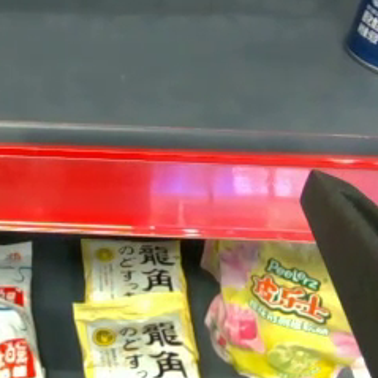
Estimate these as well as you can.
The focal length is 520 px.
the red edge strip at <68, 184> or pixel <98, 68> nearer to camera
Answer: red edge strip at <68, 184>
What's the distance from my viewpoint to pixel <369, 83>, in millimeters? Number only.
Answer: 248
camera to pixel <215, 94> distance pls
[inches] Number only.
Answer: 8.8
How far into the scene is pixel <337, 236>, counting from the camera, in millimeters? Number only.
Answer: 125
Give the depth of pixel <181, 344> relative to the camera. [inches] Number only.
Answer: 19.5
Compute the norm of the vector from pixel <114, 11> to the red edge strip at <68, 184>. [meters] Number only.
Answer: 0.122
